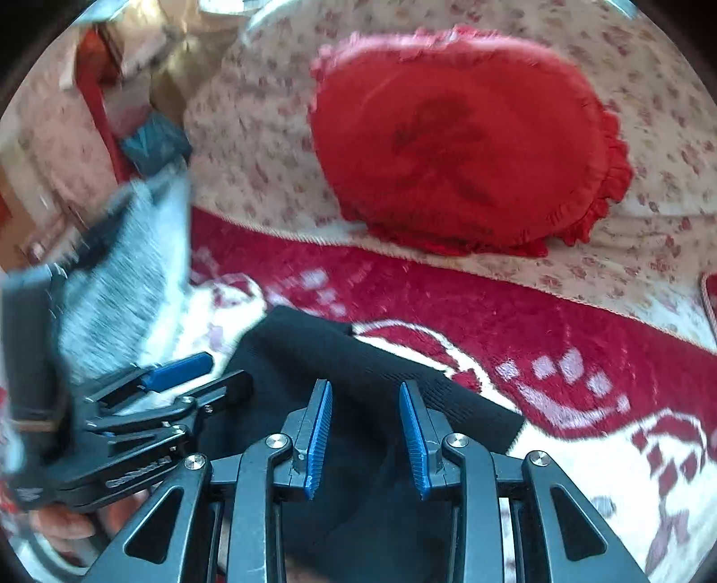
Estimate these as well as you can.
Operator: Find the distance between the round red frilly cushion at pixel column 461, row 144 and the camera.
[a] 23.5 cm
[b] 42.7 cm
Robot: [a]
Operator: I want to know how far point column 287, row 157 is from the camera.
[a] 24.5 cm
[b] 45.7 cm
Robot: [b]
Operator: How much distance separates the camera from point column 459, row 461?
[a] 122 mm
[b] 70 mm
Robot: [b]
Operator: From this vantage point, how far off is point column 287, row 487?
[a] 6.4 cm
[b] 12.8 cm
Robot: [a]
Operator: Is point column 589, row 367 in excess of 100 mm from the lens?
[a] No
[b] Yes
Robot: [b]
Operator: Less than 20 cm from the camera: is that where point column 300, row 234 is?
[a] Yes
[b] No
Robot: [b]
